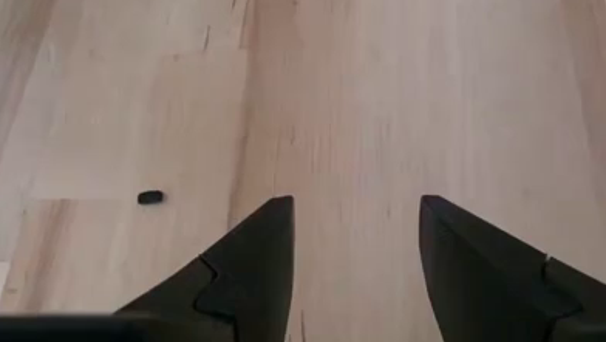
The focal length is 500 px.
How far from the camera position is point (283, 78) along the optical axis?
0.20 m

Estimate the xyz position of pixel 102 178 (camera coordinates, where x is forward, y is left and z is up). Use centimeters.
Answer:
(20.9, 8.3, -0.3)

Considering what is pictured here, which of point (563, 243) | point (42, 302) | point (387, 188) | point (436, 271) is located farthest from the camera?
point (42, 302)

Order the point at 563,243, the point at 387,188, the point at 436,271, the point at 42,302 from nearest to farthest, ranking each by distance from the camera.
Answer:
the point at 436,271 → the point at 563,243 → the point at 387,188 → the point at 42,302

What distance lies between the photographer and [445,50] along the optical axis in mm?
187

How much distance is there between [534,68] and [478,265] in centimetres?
12.5

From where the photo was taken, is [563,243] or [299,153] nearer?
[563,243]

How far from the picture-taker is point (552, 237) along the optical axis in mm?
156

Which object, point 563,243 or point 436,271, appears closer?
point 436,271

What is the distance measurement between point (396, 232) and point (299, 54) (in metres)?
0.08

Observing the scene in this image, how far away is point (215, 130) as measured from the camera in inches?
7.97

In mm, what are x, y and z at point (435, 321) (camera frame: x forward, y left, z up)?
(158, -41, -46)

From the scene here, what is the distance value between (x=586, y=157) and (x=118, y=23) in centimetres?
20.7

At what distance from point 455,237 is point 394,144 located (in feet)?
0.32

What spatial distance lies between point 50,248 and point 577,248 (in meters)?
0.19

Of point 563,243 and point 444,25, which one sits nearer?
point 563,243

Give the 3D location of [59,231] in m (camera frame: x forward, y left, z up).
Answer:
(0.206, 0.098, -0.024)

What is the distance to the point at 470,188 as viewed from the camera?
16.8 cm

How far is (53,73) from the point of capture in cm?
23.7

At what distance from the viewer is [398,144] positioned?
0.18 meters

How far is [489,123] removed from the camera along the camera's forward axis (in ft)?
0.57

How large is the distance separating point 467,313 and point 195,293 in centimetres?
4.4

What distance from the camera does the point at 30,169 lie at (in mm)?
221
